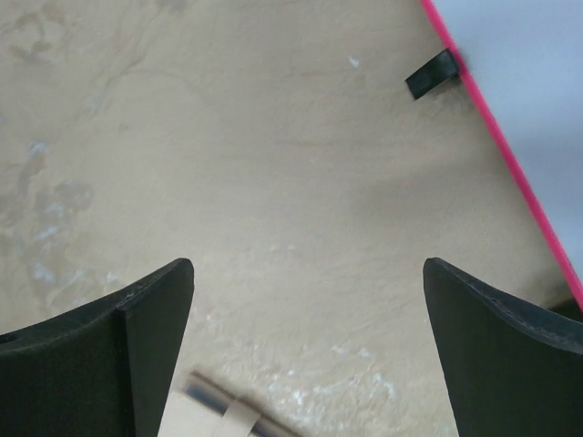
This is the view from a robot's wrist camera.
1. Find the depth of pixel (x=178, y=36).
11.0 inches
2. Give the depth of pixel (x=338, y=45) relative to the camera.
9.7 inches
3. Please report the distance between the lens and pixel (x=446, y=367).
4.8 inches
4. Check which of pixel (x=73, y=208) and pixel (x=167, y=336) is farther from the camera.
pixel (x=73, y=208)
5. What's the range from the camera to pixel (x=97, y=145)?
12.1 inches
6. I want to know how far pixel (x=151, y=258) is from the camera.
11.8 inches
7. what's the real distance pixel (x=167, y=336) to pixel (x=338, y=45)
7.9 inches
